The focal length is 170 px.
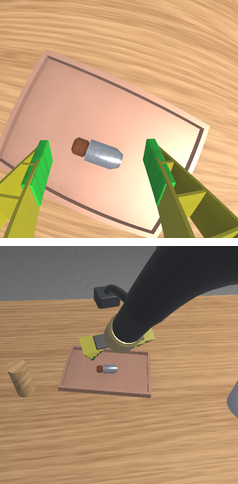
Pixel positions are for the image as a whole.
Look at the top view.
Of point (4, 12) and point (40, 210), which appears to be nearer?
point (40, 210)

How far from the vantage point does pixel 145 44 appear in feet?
0.605

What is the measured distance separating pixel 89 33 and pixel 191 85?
0.435ft

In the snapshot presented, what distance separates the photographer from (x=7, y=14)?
0.173 metres

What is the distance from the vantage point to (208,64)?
191 millimetres

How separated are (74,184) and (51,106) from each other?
81 mm

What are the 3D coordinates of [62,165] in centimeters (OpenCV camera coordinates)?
(-5.5, 4.6, 15.8)

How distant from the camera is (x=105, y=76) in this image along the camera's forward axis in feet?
0.534

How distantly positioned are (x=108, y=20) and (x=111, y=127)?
0.128m

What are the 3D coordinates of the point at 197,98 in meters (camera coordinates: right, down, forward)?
(0.091, -0.023, 0.184)

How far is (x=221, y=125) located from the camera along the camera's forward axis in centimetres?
18.4

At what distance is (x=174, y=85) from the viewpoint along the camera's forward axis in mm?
182

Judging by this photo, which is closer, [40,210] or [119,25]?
[40,210]

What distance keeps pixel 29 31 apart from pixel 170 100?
0.187m

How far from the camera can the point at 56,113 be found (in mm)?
163

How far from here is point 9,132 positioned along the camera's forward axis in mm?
149
